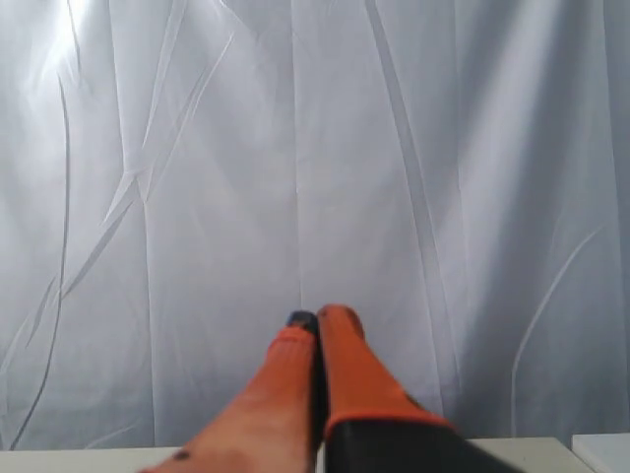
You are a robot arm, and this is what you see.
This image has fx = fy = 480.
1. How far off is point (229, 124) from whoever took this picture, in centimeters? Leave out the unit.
76.9
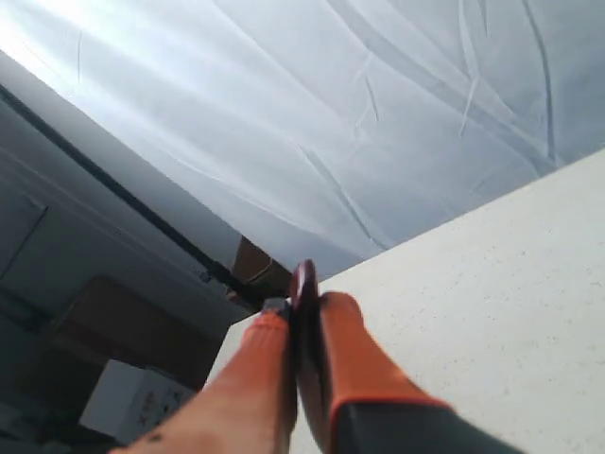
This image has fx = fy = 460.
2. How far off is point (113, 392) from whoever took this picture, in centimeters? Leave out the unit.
127.3
